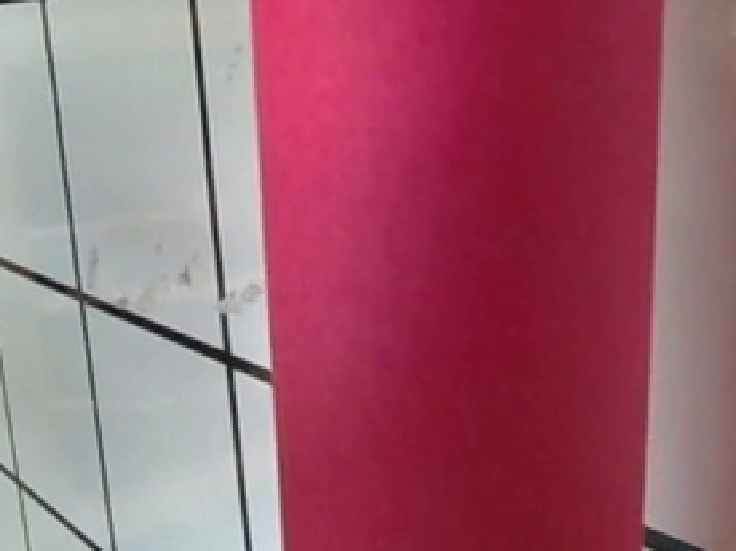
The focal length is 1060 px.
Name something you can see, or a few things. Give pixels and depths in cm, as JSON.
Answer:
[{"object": "paper", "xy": [456, 196], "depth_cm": 4.5}]

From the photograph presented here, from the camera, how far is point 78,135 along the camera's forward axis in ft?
1.110

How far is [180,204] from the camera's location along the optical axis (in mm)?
291

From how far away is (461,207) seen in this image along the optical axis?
4.5 centimetres

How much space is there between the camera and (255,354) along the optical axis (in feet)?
0.896

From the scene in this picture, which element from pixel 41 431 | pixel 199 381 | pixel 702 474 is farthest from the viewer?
pixel 41 431

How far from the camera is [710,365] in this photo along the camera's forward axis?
0.518 ft

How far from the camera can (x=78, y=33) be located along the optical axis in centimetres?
32.3

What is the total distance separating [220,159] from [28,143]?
136 mm

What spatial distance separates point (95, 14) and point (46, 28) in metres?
0.038

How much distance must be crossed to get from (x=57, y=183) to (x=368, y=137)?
0.333 metres

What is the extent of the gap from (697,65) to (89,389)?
0.277m

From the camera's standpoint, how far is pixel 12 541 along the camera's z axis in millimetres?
497

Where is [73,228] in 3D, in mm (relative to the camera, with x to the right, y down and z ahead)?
(-97, -16, 357)

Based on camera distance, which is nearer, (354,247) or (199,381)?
(354,247)

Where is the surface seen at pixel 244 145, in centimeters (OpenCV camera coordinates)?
(-2.9, -3.1, 25.7)

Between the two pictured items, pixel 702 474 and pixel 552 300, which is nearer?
pixel 552 300

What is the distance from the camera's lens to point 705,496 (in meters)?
0.164
